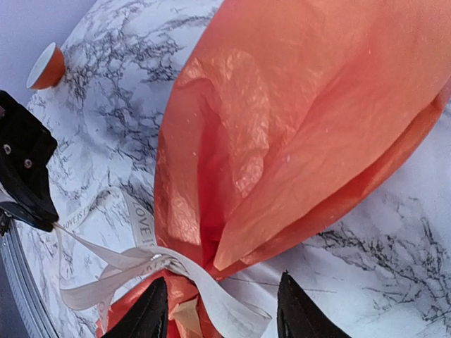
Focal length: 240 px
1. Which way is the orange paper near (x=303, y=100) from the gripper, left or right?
From what I can see, right.
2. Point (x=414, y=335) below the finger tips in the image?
Yes.
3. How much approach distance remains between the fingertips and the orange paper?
9.1 centimetres along the approach axis.
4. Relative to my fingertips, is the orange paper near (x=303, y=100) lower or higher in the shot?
In the shot, the orange paper near (x=303, y=100) appears higher than the fingertips.
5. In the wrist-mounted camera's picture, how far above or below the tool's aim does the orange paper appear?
The orange paper is 6.2 centimetres up.
